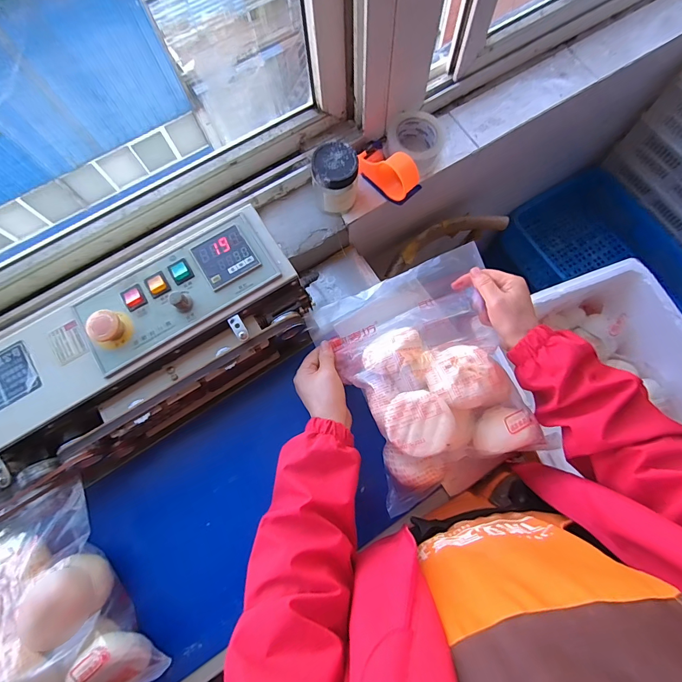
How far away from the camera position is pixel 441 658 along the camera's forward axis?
199mm

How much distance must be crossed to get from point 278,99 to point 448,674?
778mm

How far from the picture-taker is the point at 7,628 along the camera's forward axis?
15.80 inches

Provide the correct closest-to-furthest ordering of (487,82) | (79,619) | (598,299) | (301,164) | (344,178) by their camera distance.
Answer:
(79,619), (344,178), (301,164), (487,82), (598,299)

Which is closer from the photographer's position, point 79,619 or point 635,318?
point 79,619

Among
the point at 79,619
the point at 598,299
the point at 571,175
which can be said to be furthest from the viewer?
the point at 571,175

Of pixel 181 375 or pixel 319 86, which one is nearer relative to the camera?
pixel 181 375

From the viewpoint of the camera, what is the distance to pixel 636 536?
0.967 feet

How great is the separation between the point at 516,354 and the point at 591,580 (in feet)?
0.827

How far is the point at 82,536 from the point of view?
46.2 centimetres

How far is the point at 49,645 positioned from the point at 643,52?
1505 mm

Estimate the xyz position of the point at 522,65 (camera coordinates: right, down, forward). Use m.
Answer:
(0.414, -0.629, 0.823)

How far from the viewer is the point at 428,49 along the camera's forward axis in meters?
0.643

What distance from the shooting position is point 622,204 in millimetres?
1270

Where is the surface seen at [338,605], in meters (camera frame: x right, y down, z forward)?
(-0.002, 0.245, 0.329)

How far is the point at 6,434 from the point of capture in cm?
42.9

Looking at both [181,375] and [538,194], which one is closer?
[181,375]

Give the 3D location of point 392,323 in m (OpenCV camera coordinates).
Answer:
(0.072, -0.025, 0.504)

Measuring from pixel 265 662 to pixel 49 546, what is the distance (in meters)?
0.345

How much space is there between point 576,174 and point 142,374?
60.70 inches

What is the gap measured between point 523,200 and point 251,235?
4.293 ft

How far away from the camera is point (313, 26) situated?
562mm

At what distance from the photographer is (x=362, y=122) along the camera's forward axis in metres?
0.715
